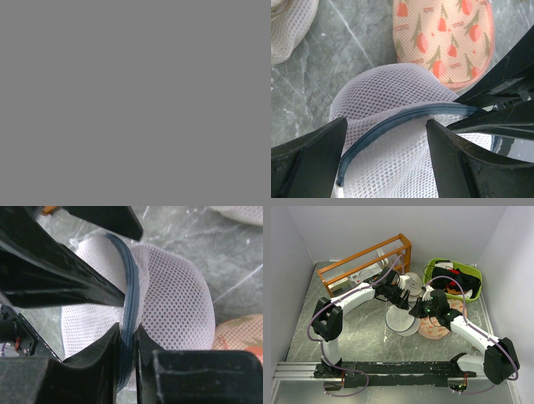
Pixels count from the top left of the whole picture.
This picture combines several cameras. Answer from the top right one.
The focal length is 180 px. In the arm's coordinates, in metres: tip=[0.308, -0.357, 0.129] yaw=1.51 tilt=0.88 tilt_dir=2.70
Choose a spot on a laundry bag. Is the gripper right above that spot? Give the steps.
Laundry bag: pixel (384, 95)
Spot straight below the gripper: (385, 121)
Offset right in the picture ≈ 0.008 m
Offset up in the picture ≈ 0.021 m
Picture right, in the arm's axes = (cos(yaw), sin(yaw)) = (cos(1.51), sin(1.51)) = (0.061, 0.998)
Picture up, in the arm's axes = (-sin(yaw), cos(yaw)) = (-0.998, 0.061)
Move = offset right · picture right + offset up · picture up = 0.008 · (0.061, 0.998) + 0.021 · (-0.998, 0.061) = (-0.020, 0.009) m
New position = tip + move = (0.308, -0.357) + (-0.020, 0.009) = (0.288, -0.348) m
Distance to move = √((-0.020)² + 0.009²) = 0.022 m
Lined up (within 0.02 m)? 0.022 ≥ 0.02, so no
